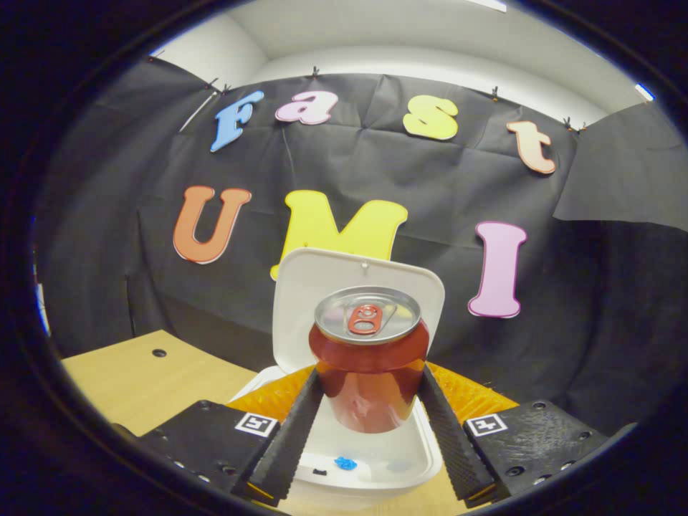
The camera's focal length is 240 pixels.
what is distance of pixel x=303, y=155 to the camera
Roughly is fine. I'd estimate 67cm.
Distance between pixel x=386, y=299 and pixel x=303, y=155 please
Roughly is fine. ~70cm
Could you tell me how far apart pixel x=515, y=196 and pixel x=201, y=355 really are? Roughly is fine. About 122cm, straight-line.
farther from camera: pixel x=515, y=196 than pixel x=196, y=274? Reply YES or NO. NO.
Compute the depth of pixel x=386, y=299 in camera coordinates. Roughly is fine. The depth is 12cm.
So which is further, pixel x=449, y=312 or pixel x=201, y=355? It would be pixel x=201, y=355.
